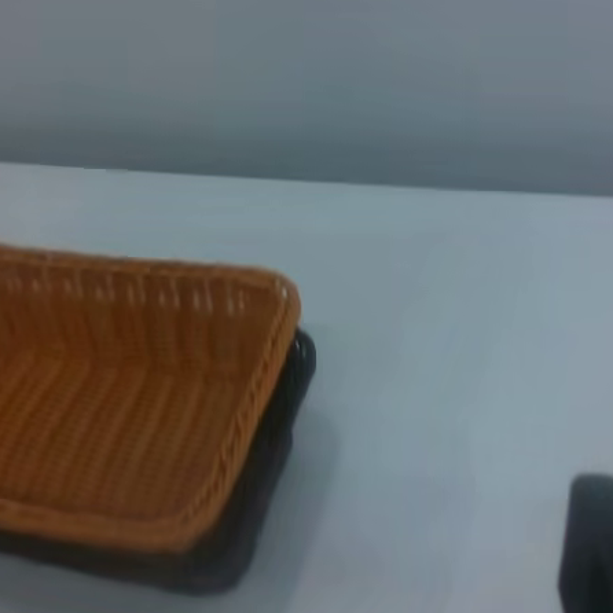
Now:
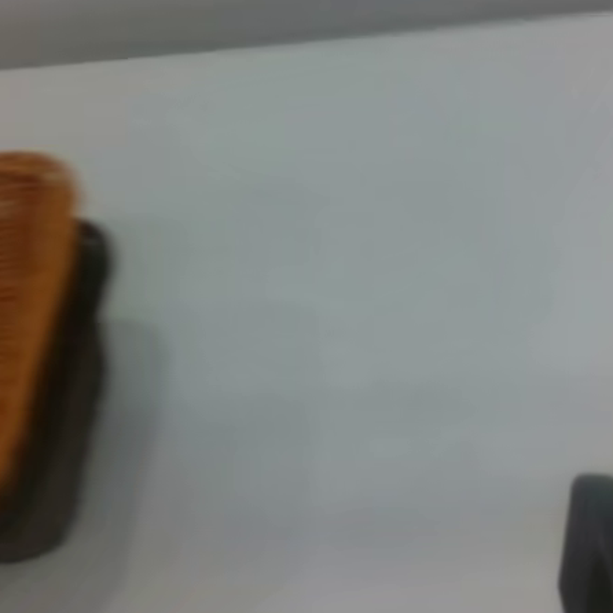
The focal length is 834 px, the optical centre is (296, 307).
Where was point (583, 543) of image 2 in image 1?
on the gripper
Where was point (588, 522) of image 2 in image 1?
on the gripper
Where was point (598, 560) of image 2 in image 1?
on the gripper
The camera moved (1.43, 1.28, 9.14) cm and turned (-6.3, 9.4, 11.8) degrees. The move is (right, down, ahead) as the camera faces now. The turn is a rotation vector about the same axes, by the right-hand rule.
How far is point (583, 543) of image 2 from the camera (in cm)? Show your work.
Match in image 1: it moves with the camera, so can't triangulate
Depth ≈ 11.8 cm
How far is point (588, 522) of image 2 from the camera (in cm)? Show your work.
Match in image 1: it moves with the camera, so can't triangulate
Depth ≈ 11.5 cm
